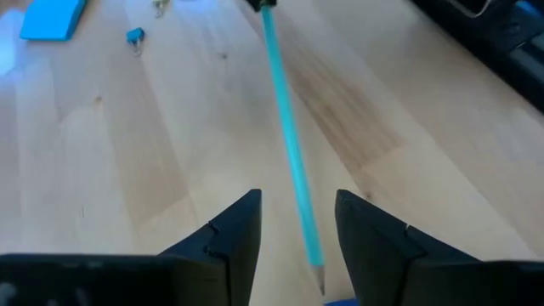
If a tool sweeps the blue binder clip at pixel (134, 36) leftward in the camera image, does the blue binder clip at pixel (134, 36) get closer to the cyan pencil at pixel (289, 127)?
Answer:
no
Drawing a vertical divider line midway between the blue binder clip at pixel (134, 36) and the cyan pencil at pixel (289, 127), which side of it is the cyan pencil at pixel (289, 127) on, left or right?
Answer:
right
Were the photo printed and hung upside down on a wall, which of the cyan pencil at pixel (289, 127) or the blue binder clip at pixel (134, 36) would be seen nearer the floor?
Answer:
the blue binder clip
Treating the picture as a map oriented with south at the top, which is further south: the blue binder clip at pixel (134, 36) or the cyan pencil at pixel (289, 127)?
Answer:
the blue binder clip
